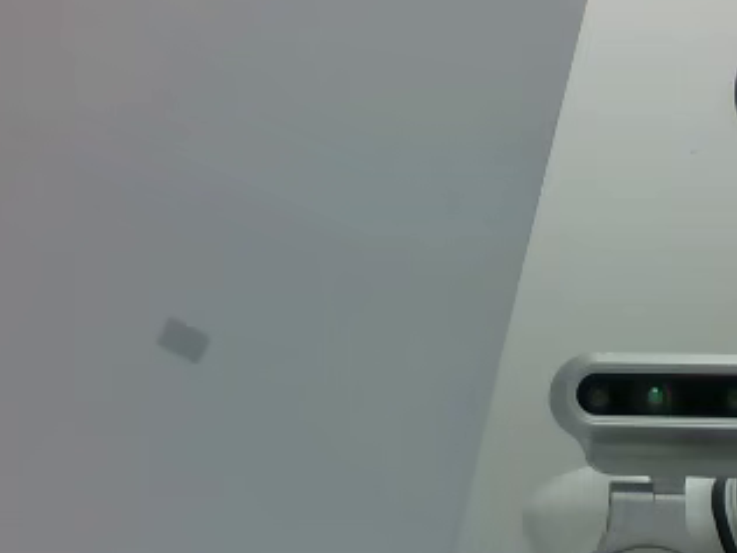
How far is the spot at pixel [493, 45] from where the picture was taken?
1) 137.3cm
2) 62.6cm
3) 92.8cm

3)

Please identify which of the spot at pixel [598, 152] and the spot at pixel [5, 418] is nearest the camera.
1) the spot at pixel [598, 152]
2) the spot at pixel [5, 418]

2)

what is distance of the spot at pixel [178, 115] to the camera
1) 53.4cm
2) 17.6cm
3) 30.7cm
4) 92.9cm

4)

If you stretched a string from the spot at pixel [94, 481] straight to the spot at pixel [493, 45], how long would it be?
1) 13.1cm
2) 22.4cm
3) 7.7cm
4) 38.2cm

4)

